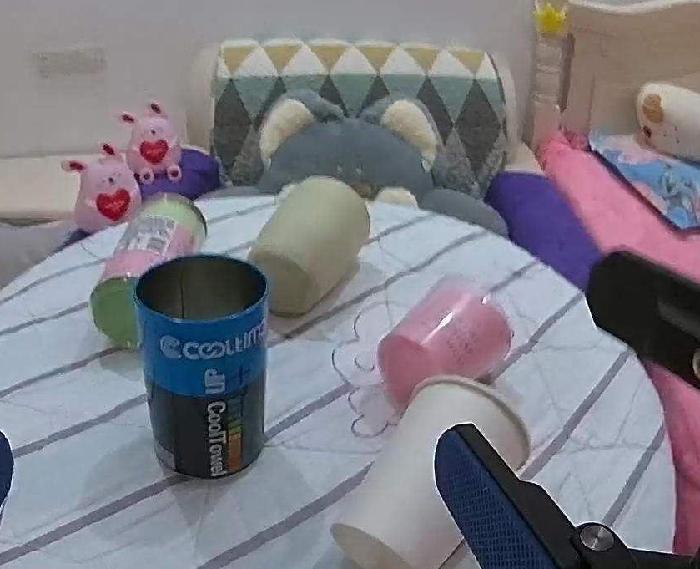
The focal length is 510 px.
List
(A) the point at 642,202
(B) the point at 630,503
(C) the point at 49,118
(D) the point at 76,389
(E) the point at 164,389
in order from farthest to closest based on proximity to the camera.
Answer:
(C) the point at 49,118 → (A) the point at 642,202 → (D) the point at 76,389 → (B) the point at 630,503 → (E) the point at 164,389

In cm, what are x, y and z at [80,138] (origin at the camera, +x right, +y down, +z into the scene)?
(-76.2, -43.2, 130.1)

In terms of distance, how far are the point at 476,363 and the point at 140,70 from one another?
123.7 cm

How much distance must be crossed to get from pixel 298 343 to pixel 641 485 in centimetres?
25.0

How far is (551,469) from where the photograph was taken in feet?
0.888

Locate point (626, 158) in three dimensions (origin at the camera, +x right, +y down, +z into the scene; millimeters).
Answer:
(636, -267, 1010)

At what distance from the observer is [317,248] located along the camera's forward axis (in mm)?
367

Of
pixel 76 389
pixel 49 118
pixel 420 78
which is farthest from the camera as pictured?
pixel 49 118

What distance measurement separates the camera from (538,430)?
296 millimetres

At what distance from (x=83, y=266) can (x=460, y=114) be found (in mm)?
847

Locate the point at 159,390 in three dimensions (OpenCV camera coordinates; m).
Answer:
(-0.087, 0.050, 0.226)

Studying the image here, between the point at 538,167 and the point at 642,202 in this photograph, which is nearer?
the point at 642,202

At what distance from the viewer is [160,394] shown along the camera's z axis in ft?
0.742

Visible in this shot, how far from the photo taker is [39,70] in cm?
117.8

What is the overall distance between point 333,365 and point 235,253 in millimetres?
163

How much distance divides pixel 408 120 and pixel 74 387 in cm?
82.7

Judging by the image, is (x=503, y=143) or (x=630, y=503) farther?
(x=503, y=143)

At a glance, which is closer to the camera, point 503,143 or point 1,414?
point 1,414

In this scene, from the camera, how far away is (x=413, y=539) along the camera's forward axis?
0.625 feet

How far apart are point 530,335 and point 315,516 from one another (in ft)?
0.703

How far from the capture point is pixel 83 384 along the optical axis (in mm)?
299

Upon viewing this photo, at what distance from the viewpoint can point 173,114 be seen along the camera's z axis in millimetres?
1254

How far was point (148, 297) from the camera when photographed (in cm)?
23.0
